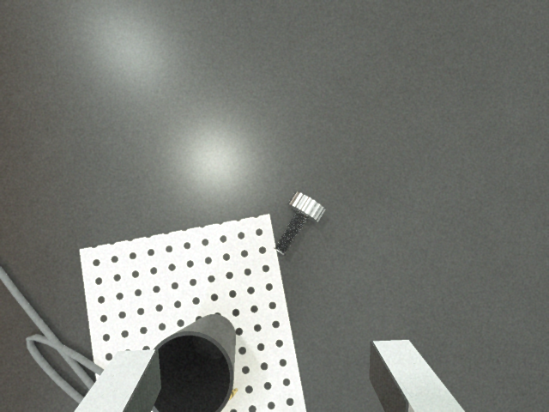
### To aim at the bolt, where should the TCP go, across and up or down? Give it in millimetres.
right: 40; up: 10

### What distance is the cup from the robot's fingertips? Give it in millimetres. Number only.
243

### How much lateral travel brings the tool tip in line with the point at (116, 171)? Give it in millimetres.
left: 167

### How far is the fingertip position from the point at (168, 178)? Give it in millimetres. Number only.
295

